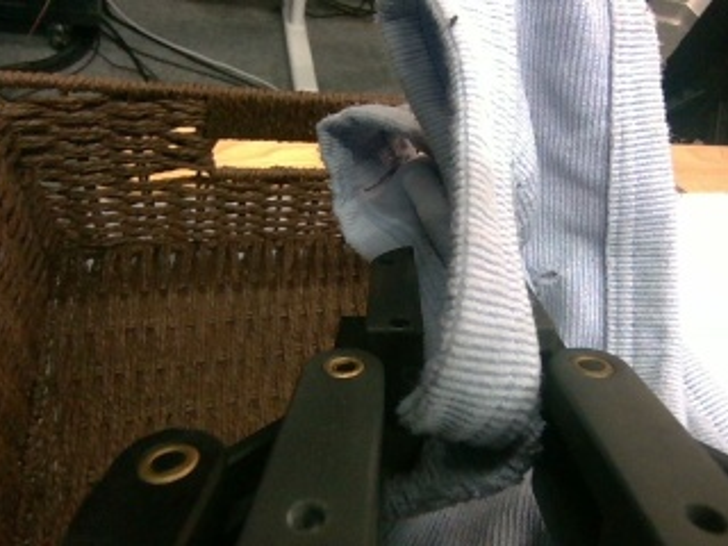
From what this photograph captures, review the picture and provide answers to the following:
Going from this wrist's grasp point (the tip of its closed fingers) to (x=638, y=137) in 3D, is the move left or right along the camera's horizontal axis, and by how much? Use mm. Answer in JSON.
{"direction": "right", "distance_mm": 37}

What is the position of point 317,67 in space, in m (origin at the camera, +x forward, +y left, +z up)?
(1.539, 0.143, 0.641)

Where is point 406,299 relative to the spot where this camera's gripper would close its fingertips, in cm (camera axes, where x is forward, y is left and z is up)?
(-2.2, 0.9, 0.2)

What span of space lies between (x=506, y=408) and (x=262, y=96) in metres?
0.21

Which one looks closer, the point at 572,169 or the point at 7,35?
the point at 572,169

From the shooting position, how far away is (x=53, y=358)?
26.2 centimetres

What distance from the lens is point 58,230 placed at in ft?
0.92

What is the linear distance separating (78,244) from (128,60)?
130.9 centimetres

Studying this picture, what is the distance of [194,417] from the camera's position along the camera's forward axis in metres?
0.26

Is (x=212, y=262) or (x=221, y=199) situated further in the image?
(x=212, y=262)

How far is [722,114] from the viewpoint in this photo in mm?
1397

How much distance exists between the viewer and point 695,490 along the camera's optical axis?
0.162 feet

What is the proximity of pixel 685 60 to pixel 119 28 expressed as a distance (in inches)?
64.99

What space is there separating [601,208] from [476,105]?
3.9 centimetres

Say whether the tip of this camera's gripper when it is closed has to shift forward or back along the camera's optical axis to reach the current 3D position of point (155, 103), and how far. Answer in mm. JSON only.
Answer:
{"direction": "forward", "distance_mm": 123}

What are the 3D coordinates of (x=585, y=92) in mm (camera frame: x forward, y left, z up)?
(95, -44, 36)

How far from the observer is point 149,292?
11.54 inches

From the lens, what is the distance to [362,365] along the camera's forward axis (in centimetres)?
7.4

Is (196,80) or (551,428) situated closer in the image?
(551,428)

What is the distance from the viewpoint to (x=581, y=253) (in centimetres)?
10.3

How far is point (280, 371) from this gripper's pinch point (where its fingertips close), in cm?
19.1

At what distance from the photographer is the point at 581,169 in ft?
0.32

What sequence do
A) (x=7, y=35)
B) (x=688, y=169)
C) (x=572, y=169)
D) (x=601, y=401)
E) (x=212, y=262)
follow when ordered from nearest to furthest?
(x=601, y=401) → (x=572, y=169) → (x=212, y=262) → (x=688, y=169) → (x=7, y=35)

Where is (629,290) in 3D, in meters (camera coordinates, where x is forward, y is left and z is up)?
(0.098, -0.054, -0.003)

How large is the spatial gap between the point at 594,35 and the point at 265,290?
250mm

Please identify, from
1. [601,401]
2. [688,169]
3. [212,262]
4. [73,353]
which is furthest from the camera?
[688,169]
